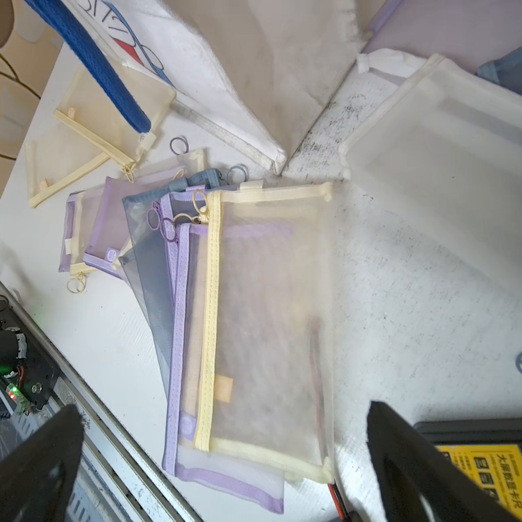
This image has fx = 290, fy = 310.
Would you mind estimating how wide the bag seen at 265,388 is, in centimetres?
12.4 centimetres
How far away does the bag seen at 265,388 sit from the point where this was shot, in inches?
11.2 inches
